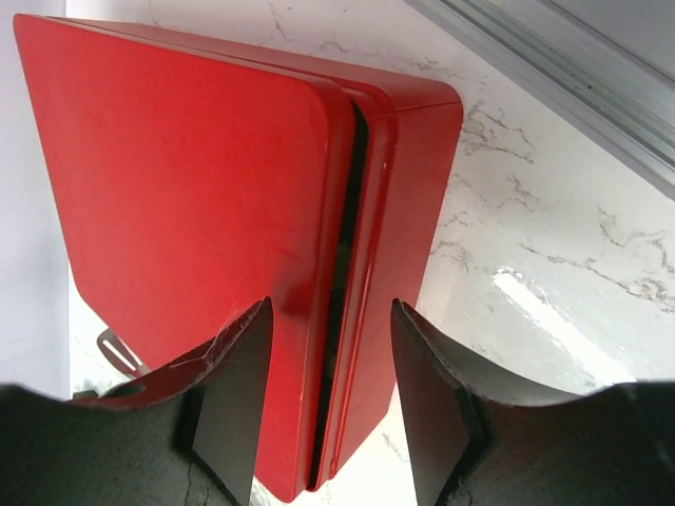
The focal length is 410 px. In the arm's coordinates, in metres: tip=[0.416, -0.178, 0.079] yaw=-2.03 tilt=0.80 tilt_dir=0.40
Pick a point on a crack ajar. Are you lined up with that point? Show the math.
Crack ajar: pixel (341, 272)
Going straight down, the gripper lands at: (330, 311)
Gap right in the picture ≈ 0.008 m
Gap up in the picture ≈ 0.020 m
Picture right, in the arm's axes = (cos(yaw), sin(yaw)) = (cos(-2.03), sin(-2.03)) = (-0.443, -0.896)
Picture up, in the arm's axes = (-sin(yaw), cos(yaw)) = (0.896, -0.443)
Move = gap right × picture right + gap up × picture up = 0.008 × (-0.443, -0.896) + 0.020 × (0.896, -0.443) = (0.014, -0.016) m
Goal = tip + move = (0.416, -0.178) + (0.014, -0.016) = (0.430, -0.194) m
Distance to move = √(0.014² + (-0.016)²) = 0.021 m
Lined up (within 0.02 m)? 0.021 ≥ 0.02, so no
